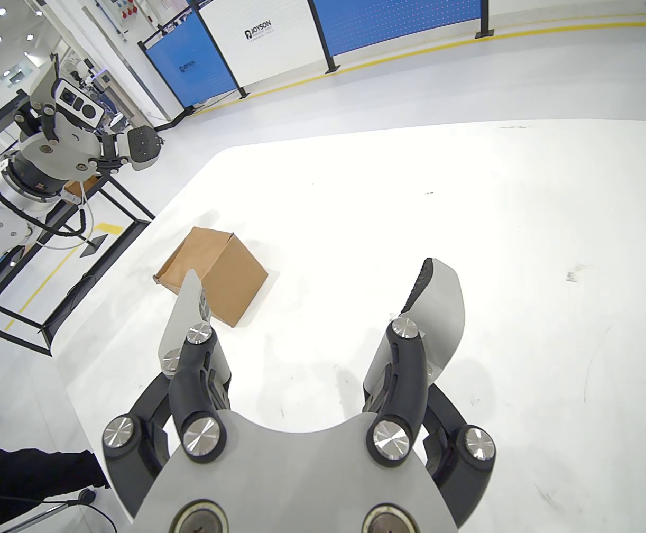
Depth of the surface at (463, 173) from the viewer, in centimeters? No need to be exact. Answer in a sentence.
The surface at (463, 173) has a depth from the camera of 30 centimeters.

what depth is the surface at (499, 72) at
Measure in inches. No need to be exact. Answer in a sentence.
The surface at (499, 72) sits 61 inches from the camera.

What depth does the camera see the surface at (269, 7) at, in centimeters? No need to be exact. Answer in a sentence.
In camera coordinates, the surface at (269, 7) has a depth of 218 centimeters.

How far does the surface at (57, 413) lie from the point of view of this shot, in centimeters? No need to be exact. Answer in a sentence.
Along the camera's viewing axis, the surface at (57, 413) is 116 centimeters out.

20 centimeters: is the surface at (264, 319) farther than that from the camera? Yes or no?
Yes.

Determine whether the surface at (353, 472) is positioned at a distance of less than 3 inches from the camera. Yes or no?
Yes.

